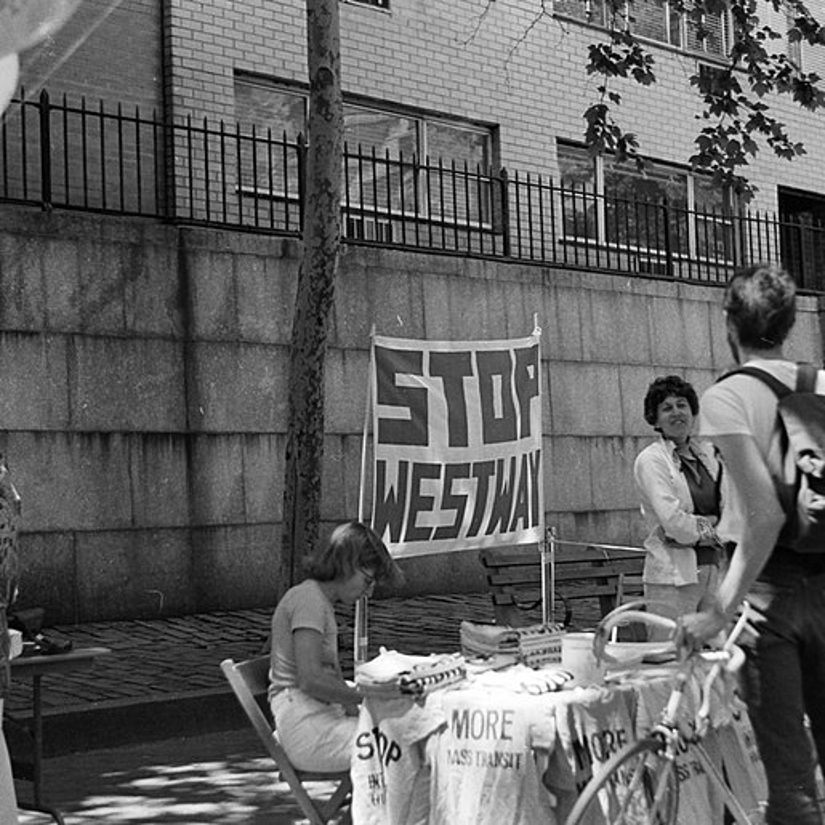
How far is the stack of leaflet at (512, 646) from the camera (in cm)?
587.9
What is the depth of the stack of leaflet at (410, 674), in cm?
537.1
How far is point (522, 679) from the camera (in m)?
5.316
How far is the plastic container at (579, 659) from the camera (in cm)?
527.7
